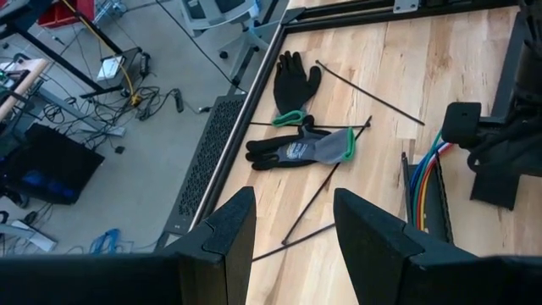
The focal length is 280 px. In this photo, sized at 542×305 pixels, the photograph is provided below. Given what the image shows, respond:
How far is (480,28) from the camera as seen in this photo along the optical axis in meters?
0.543

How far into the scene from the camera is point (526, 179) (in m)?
0.392

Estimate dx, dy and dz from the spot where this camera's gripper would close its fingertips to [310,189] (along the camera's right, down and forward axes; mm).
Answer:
(61, 46, 411)

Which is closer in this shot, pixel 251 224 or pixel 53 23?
pixel 251 224

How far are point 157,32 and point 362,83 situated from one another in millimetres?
3261

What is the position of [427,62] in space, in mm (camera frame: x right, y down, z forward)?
(314, -189, 553)

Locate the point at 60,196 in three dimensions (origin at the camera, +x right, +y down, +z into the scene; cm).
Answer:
(-167.7, 32.4, 214.2)

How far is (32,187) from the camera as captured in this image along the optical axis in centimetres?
200.4

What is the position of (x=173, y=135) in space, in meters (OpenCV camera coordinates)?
(-0.779, -0.150, 2.139)

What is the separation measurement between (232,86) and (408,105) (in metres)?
1.744

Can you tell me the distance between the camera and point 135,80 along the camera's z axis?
2800 mm

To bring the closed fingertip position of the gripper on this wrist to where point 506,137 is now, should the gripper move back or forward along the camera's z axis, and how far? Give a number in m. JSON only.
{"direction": "forward", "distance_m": 0.194}

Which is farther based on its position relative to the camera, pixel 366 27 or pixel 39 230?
pixel 39 230

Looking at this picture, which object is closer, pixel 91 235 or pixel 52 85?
pixel 91 235

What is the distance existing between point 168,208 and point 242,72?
1156 mm

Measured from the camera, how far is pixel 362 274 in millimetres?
81

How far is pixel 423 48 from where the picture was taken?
57.4 centimetres

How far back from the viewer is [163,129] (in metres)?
2.231

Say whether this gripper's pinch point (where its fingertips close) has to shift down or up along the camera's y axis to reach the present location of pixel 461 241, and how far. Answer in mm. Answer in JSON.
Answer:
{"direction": "down", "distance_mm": 103}

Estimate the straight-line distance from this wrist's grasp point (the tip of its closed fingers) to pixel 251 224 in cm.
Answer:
2.7

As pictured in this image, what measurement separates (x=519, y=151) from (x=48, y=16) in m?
5.072

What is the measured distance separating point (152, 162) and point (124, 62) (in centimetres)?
138.0

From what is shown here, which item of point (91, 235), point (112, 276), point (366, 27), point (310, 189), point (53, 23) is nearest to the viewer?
point (112, 276)

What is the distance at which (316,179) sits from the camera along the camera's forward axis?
525 millimetres

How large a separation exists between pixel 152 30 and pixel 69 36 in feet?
4.970

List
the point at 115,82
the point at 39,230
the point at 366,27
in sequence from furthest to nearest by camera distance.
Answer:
the point at 115,82
the point at 39,230
the point at 366,27

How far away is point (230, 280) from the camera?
0.064 m
